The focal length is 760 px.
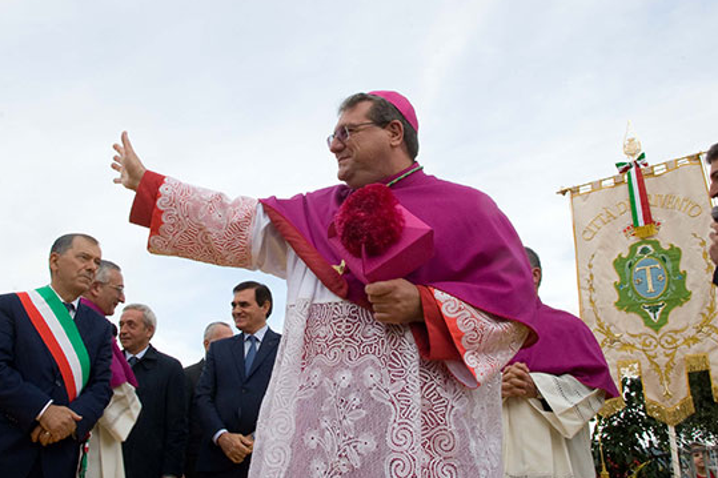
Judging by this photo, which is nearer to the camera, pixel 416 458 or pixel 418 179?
pixel 416 458

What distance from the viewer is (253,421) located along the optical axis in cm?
583

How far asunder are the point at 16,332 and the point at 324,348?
2892 mm

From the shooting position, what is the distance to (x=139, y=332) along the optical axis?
6688mm

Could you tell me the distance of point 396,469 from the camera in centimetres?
202

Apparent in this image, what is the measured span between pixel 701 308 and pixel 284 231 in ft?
22.8

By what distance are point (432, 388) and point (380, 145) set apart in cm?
84

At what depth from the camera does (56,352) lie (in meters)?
4.43

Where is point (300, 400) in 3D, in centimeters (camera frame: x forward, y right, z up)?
(215, -17, -45)

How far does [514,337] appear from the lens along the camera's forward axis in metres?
2.30

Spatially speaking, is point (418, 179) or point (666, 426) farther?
point (666, 426)

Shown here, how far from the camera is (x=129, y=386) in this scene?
17.3 feet

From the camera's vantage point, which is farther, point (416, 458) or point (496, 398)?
point (496, 398)

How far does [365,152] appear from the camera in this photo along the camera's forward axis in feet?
8.36

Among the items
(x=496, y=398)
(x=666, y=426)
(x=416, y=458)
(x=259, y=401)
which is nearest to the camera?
(x=416, y=458)

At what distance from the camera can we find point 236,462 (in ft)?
18.5

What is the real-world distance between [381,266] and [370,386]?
33 cm

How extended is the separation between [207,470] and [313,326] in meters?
3.94

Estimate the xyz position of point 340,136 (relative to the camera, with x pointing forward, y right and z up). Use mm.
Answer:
(2570, -64, 350)

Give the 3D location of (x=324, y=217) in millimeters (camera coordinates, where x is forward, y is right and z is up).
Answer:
(2478, -114, 70)

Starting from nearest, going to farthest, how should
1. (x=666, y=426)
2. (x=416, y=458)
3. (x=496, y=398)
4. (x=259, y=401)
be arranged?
(x=416, y=458), (x=496, y=398), (x=259, y=401), (x=666, y=426)

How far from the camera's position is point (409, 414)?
6.86 feet

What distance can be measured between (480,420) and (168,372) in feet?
15.5
